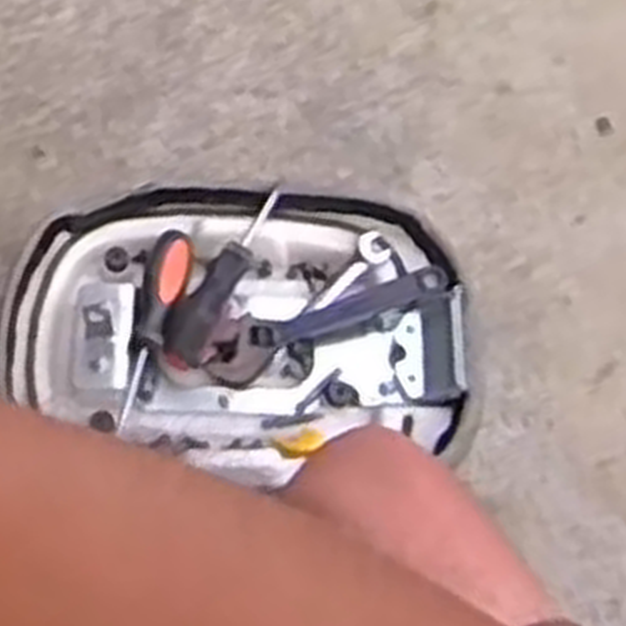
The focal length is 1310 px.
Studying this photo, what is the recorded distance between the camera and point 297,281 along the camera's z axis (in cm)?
106.1

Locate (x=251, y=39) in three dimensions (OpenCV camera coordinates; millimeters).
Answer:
(-59, -264, 1250)

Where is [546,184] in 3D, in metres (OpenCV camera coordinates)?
(0.214, -0.120, 1.231)

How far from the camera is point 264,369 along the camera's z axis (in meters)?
1.018

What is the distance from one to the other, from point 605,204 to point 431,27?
0.776 ft

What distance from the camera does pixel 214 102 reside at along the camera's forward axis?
122.0 centimetres

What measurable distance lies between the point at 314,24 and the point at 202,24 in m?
0.108

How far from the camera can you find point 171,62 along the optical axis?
1.226 metres

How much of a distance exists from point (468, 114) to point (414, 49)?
3.28 inches

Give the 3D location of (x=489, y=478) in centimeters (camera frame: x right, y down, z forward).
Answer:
(14.0, 13.1, 107.8)

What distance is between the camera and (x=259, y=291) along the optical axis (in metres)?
1.057

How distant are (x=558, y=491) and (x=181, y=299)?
34.2 cm

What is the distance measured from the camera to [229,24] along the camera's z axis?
1250 mm

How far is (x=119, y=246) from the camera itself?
3.415ft

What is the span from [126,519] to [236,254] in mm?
765

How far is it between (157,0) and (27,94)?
0.164 metres

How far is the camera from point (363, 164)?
1.198 meters

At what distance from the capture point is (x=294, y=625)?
0.263 metres
